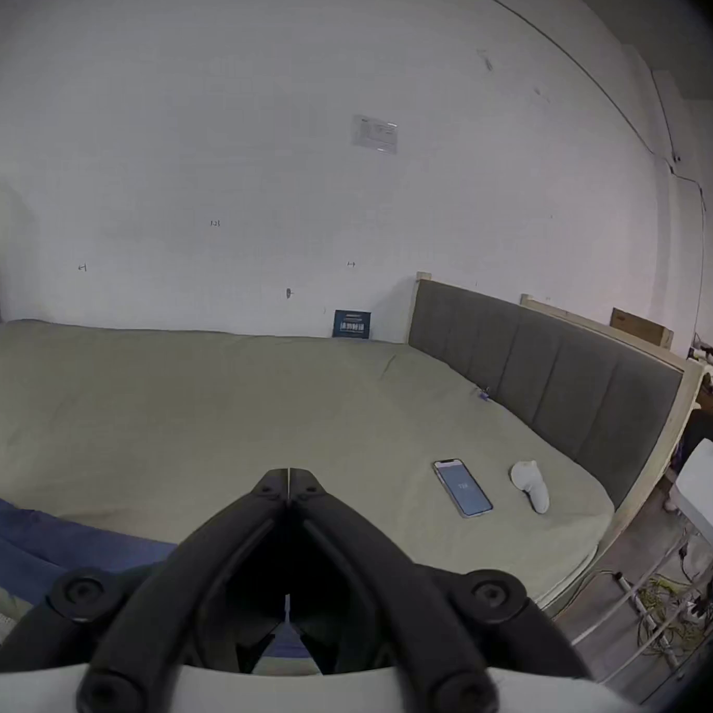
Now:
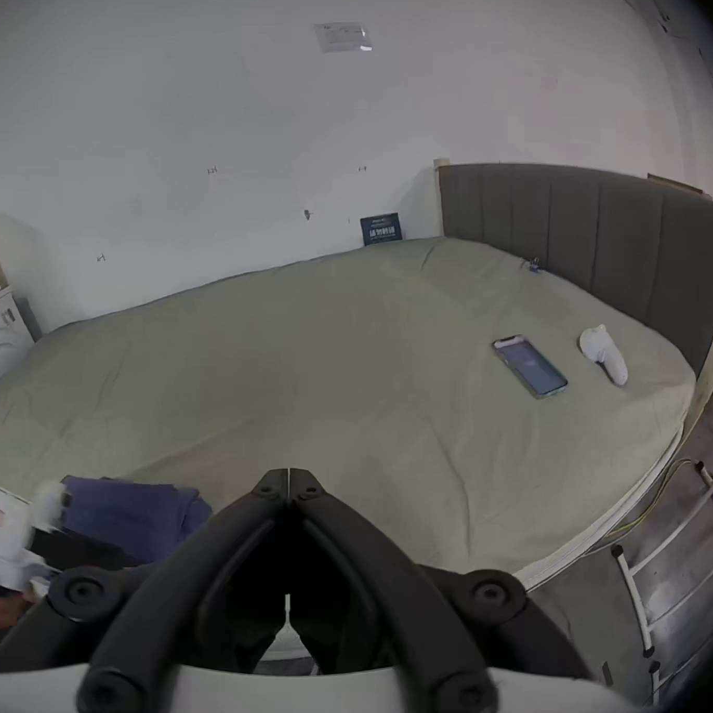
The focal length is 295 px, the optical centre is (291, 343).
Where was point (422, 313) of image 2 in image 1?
[375, 421]
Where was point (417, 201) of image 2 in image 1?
[392, 306]
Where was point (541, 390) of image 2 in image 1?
[468, 511]
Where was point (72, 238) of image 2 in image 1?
[63, 236]
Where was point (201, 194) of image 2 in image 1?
[198, 243]
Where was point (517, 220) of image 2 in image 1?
[479, 349]
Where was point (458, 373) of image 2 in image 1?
[397, 484]
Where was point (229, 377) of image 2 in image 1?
[188, 441]
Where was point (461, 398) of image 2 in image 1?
[397, 507]
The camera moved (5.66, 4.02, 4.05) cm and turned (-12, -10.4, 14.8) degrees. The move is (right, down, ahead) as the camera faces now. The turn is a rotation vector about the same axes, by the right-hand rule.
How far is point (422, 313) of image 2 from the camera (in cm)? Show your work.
Match in image 1: (375, 421)
Lens distortion: too large to triangulate
Depth ≈ 58.1 cm
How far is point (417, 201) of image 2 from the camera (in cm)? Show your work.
Match in image 1: (392, 306)
Lens distortion: too large to triangulate
Depth ≈ 115.0 cm
